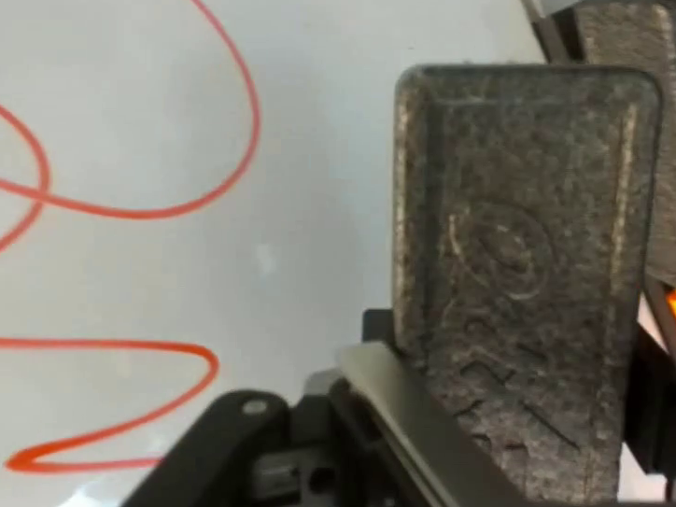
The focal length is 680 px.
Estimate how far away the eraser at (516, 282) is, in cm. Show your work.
Real size ≈ 4.9 cm
Endpoints: (393, 280), (638, 285)
Size in pixels = √((638 - 393)² + (285 - 280)²) = 245 px
Depth = focal length × real size / size in pixels = 680 × 4.9 / 245 = 13.6 cm
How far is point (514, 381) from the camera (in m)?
0.140
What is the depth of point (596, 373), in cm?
14.0
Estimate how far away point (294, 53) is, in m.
0.252
